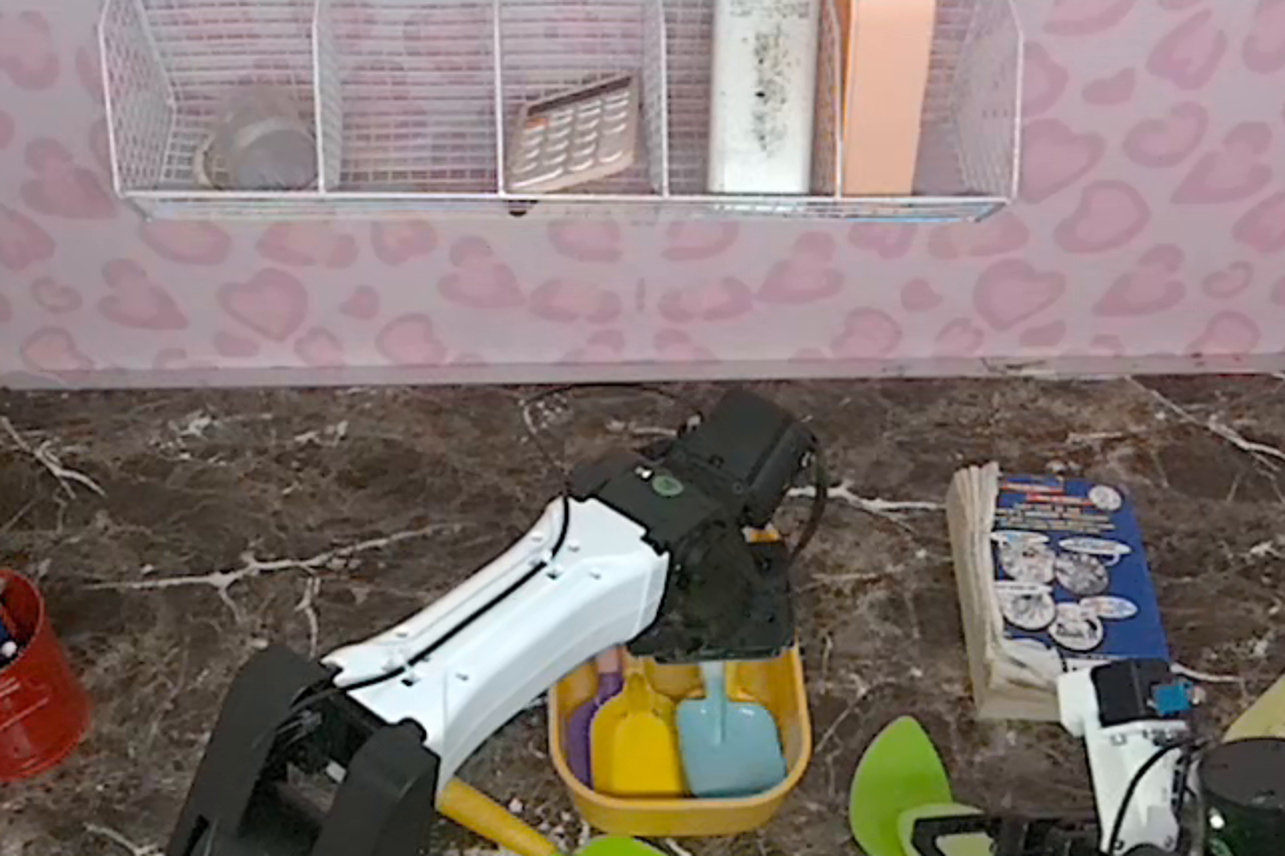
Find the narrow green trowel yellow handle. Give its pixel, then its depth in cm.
(903, 773), 98.5 cm
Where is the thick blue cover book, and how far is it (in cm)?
(1055, 575), 107.3 cm
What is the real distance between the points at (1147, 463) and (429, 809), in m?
0.799
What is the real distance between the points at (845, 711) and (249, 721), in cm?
54.1
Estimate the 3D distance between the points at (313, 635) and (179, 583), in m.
0.115
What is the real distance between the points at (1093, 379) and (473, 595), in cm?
76.2
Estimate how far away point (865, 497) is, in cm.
115.8
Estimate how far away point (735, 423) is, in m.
0.798
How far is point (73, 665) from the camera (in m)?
1.059
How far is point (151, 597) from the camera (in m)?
1.103
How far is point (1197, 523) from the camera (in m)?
1.137
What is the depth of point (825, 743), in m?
1.016
